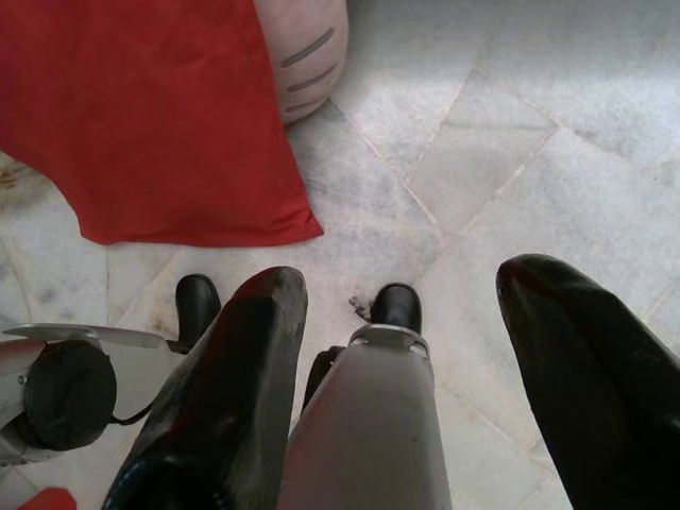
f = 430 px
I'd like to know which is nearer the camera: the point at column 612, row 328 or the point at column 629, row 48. The point at column 612, row 328
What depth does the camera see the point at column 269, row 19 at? Roughly 445 millimeters
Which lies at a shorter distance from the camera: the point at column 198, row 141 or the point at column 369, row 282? The point at column 198, row 141
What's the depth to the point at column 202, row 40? Roughly 375 millimeters
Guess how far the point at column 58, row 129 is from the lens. Roughly 429 millimeters
